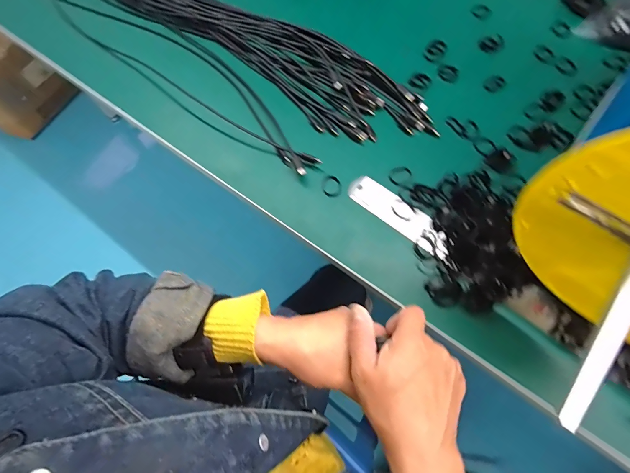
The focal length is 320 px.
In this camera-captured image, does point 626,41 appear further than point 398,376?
Yes

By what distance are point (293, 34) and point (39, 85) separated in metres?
1.660

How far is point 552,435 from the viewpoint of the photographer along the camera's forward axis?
3.417 feet

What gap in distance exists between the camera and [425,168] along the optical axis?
1.320 ft

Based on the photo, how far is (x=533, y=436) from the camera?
1063mm

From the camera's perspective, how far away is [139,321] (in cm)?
26.5

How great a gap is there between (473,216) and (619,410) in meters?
0.232

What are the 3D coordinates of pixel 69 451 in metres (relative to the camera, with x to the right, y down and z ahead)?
(-0.101, 0.089, 0.132)

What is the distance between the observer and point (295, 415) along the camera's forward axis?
24.0 cm

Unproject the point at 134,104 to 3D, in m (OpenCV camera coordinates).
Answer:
(-0.610, -0.445, 1.080)

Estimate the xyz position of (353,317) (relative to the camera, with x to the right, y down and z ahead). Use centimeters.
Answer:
(3.2, 6.6, 26.4)

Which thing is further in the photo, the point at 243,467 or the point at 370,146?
the point at 370,146

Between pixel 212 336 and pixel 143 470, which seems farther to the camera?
pixel 212 336

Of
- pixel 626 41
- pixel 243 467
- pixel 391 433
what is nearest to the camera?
pixel 243 467

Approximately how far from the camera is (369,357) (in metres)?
0.241

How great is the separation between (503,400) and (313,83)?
1265 millimetres

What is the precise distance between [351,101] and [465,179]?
0.187 meters

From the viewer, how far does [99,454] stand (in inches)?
5.29

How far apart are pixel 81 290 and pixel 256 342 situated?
0.156 meters

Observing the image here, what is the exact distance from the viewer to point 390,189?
1.297 feet

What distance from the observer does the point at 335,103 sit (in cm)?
45.0

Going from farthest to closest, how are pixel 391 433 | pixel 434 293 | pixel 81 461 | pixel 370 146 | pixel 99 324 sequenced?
pixel 370 146, pixel 434 293, pixel 99 324, pixel 391 433, pixel 81 461

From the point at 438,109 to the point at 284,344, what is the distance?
0.371m
